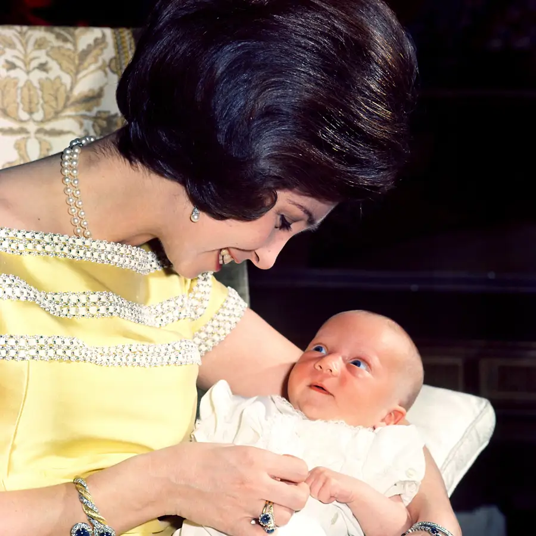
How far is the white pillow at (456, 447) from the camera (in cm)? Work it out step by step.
Edge pixels: (424, 384), (449, 496)
Physical span ≈ 11.5 cm
Apparent span = √((449 − 424)² + (496 − 384)²) = 115 px
Focal length ≈ 1630 px
Depth = focal length × physical span ÷ apparent span = 1630 × 11.5 ÷ 115 = 163.0 cm
